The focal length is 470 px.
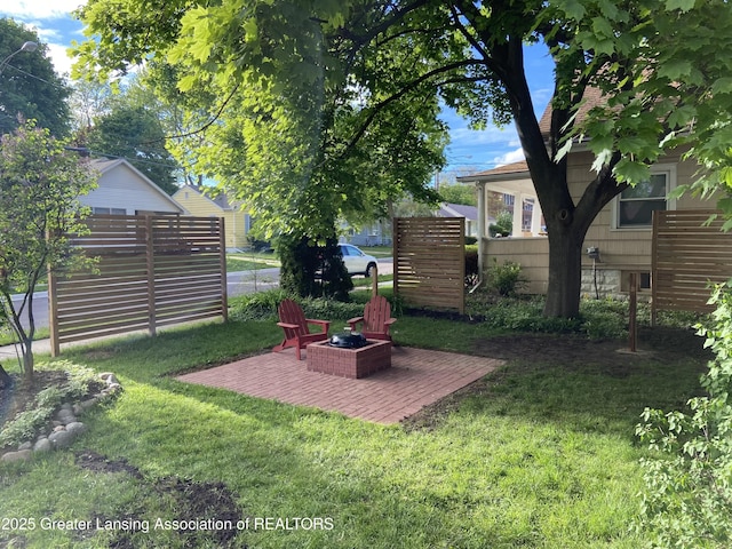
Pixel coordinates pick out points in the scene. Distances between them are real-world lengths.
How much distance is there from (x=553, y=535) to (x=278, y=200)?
5267 millimetres

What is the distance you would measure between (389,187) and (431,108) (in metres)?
1.92

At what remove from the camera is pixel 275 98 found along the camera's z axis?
6336 millimetres

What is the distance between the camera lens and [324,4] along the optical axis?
2.89 meters

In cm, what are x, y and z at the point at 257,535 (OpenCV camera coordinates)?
(-60, 145, 262)

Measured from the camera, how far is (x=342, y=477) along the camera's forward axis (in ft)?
10.5

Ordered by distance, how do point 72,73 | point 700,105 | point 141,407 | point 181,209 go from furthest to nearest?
point 181,209 > point 72,73 > point 141,407 > point 700,105

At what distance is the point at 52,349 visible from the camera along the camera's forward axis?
7.01 meters

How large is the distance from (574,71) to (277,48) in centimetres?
454

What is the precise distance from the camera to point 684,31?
219cm

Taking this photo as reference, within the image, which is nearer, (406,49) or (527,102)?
(527,102)

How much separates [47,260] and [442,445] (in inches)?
170

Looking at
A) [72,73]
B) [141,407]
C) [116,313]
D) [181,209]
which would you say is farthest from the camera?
[181,209]

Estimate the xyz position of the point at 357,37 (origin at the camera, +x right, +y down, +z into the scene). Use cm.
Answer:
(-11, -306, 607)

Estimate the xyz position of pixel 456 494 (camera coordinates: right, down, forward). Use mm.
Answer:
(575, 1393, 2984)

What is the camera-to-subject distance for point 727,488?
1.96 m

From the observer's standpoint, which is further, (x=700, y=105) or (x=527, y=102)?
(x=527, y=102)

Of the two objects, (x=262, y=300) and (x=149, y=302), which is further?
(x=262, y=300)

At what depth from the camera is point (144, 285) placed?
27.0ft

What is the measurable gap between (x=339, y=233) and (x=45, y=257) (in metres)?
5.84

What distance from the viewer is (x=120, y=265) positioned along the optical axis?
7.84m

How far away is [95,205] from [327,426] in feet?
69.0

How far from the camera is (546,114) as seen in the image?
42.1ft
